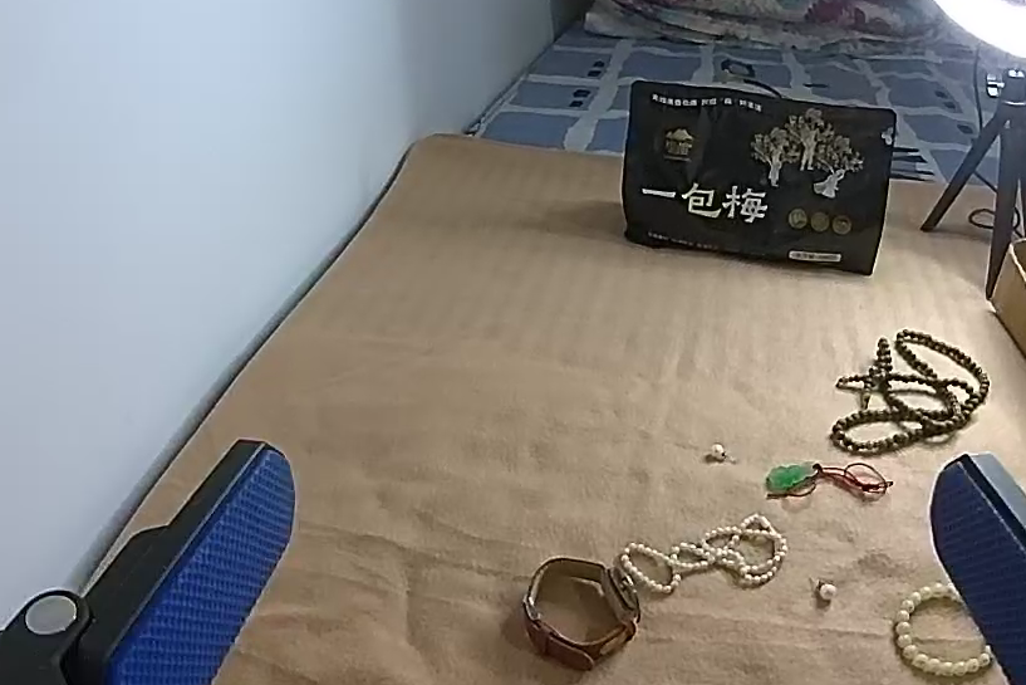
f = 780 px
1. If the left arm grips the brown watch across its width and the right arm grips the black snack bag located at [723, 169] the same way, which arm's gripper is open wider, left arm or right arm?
right arm
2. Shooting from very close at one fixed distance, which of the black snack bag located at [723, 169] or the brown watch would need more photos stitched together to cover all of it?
the black snack bag
